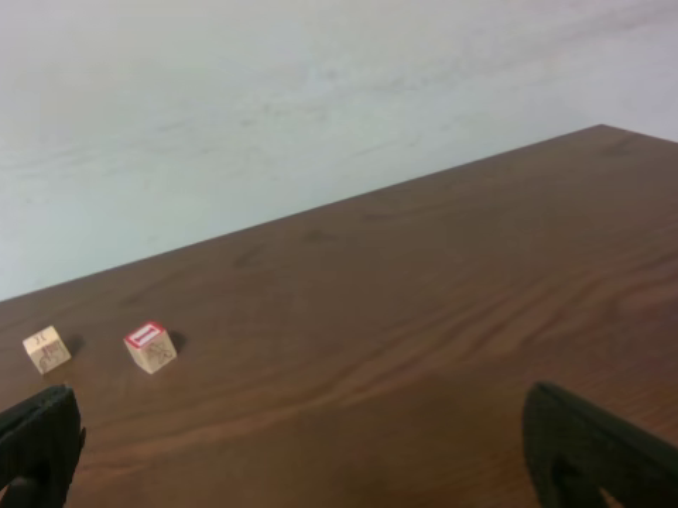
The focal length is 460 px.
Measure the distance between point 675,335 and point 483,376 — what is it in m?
0.13

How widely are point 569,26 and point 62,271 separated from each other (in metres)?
0.76

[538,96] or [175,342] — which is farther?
[538,96]

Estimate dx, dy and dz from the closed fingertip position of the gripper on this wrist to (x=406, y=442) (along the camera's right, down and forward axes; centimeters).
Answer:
(5.1, 8.5, 20.1)

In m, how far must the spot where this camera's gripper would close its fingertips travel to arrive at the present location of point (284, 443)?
0.23

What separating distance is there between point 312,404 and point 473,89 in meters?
0.49

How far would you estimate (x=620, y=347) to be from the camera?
33.4cm

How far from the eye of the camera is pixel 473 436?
0.956 ft

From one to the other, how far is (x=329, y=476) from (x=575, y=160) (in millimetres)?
516

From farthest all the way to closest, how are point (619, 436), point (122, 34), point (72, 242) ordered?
point (72, 242) > point (122, 34) > point (619, 436)

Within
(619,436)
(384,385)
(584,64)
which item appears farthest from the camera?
(584,64)

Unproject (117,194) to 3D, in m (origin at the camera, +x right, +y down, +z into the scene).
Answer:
(-0.293, -0.079, 0.579)

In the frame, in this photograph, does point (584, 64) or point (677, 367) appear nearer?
point (677, 367)

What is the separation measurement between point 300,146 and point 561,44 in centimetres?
37.5

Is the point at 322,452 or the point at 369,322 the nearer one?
the point at 322,452

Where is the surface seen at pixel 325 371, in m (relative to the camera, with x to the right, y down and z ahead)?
(-0.011, 0.092, 0.360)

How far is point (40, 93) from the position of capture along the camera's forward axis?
1.683ft

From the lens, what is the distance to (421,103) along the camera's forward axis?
2.055ft

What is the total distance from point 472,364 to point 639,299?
0.14 metres

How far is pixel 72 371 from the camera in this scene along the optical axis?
0.41 meters

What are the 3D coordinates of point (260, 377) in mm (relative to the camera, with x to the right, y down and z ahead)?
(-64, 100, 367)

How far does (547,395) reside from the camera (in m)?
0.09

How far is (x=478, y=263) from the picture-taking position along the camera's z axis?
1.487 feet

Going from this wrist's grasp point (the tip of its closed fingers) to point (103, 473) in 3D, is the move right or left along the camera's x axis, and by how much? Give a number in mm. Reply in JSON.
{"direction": "left", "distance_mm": 157}

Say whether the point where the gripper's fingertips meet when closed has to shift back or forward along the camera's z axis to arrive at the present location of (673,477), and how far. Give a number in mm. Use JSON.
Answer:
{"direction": "back", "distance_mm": 31}

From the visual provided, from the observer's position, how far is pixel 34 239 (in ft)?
1.89

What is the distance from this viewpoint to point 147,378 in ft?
1.27
